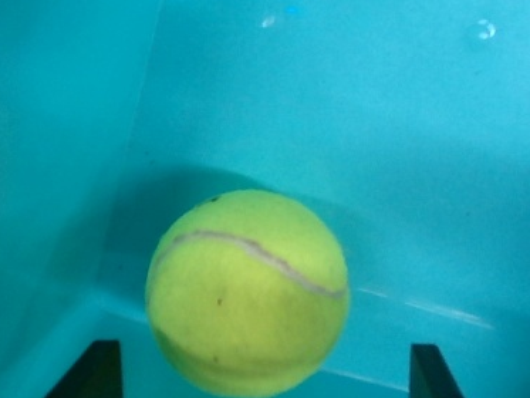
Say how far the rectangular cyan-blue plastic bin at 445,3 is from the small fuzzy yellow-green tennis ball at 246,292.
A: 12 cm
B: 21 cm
A
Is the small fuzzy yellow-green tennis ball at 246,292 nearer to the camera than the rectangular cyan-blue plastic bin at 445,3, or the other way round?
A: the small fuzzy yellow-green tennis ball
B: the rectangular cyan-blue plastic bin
A
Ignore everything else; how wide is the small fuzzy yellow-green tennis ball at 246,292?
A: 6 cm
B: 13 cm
A
